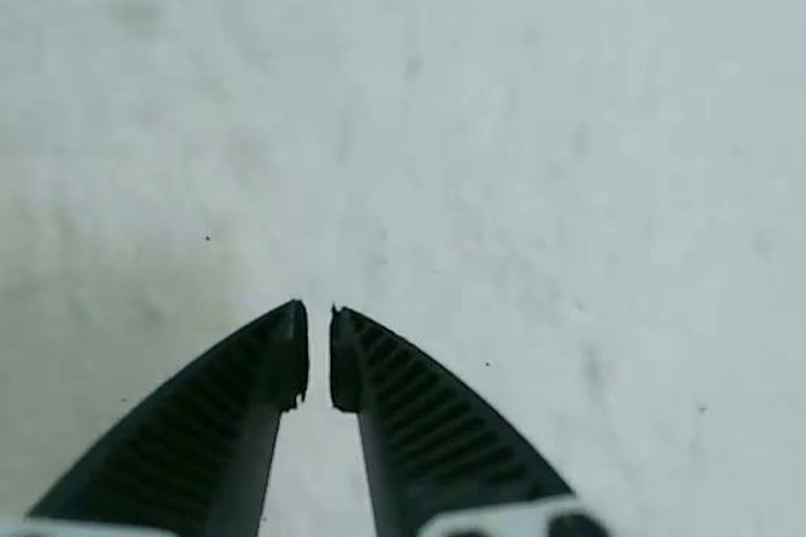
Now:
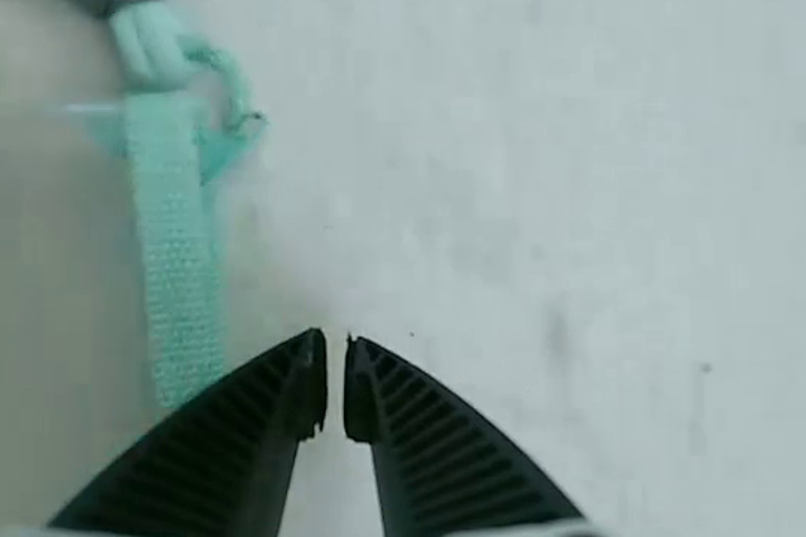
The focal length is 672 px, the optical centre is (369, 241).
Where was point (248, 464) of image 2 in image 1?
on the gripper
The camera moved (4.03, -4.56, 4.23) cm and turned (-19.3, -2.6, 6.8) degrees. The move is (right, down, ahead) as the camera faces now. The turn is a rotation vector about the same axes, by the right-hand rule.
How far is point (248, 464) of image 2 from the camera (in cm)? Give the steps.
In image 1: it moves with the camera, so can't triangulate
Estimated depth ≈ 9.4 cm
